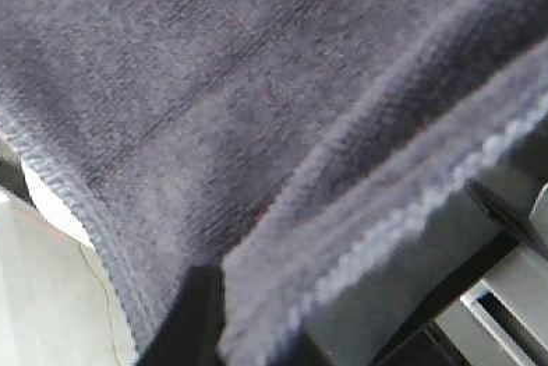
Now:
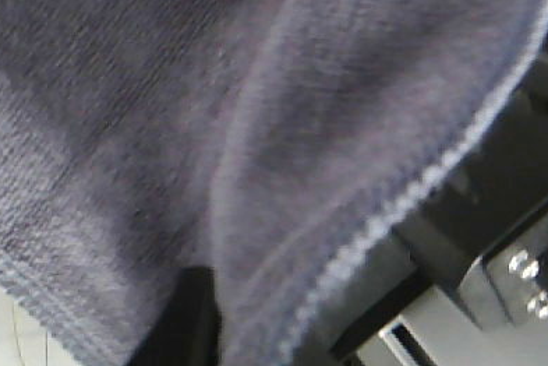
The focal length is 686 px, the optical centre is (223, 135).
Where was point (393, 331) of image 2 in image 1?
[480, 300]
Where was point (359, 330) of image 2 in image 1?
[439, 295]
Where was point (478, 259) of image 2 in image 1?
out of view
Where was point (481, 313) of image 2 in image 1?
out of view
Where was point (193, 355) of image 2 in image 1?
on the gripper
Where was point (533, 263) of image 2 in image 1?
out of view
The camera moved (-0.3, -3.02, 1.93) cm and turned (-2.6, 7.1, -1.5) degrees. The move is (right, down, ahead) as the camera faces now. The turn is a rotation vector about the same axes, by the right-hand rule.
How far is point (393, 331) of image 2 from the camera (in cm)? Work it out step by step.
Match in image 1: (480, 300)
Lens distortion: small
Corrected for the turn = (480, 300) rotated by (2.6, -7.1, 1.5) degrees = (381, 267)
Parallax in y = 267 - 331 = -64 px
Pixels from centre = 267 - 135 = 132 px
Depth = (focal length · move down - pixels from centre · move ahead) / parallax = (686 · (-3.02) - 132 · 1.93) / (-64) = (-2071.72 - 254.76) / (-64) = -2326.48 / (-64) = 36.4 cm
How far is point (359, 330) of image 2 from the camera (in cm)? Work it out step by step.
Match in image 1: (439, 295)
Lens distortion: small
Corrected for the turn = (439, 295) rotated by (2.6, -7.1, 1.5) degrees = (343, 262)
Parallax in y = 262 - 330 = -68 px
Pixels from centre = 262 - 135 = 127 px
Depth = (focal length · move down - pixels from centre · move ahead) / parallax = (686 · (-3.02) - 127 · 1.93) / (-68) = (-2071.72 - 245.11) / (-68) = -2316.83 / (-68) = 34.1 cm
